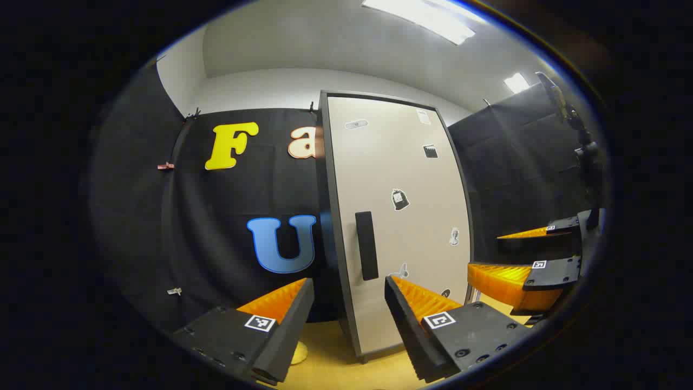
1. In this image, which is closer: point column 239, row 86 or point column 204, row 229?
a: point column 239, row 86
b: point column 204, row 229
b: point column 204, row 229
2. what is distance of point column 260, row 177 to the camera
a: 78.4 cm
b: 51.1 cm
a: 78.4 cm
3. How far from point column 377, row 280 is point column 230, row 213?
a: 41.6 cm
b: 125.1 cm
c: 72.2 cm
c: 72.2 cm
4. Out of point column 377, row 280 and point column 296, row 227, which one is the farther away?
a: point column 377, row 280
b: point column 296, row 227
b: point column 296, row 227
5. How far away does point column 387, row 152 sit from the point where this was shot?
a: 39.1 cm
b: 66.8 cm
a: 39.1 cm
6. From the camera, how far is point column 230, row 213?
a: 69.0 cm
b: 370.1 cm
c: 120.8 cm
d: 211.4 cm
a: 69.0 cm
